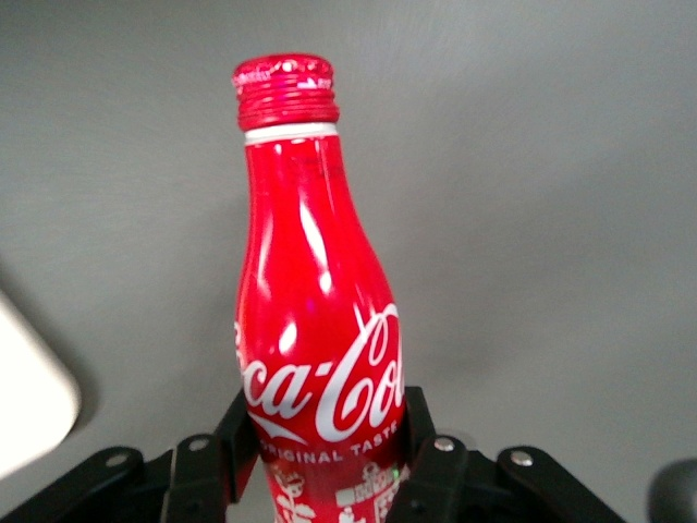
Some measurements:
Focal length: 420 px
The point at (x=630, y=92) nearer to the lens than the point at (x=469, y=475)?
Nope

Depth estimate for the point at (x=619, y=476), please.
Roughly 0.334 m from the viewpoint.

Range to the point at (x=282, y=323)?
About 0.110 m from the camera.

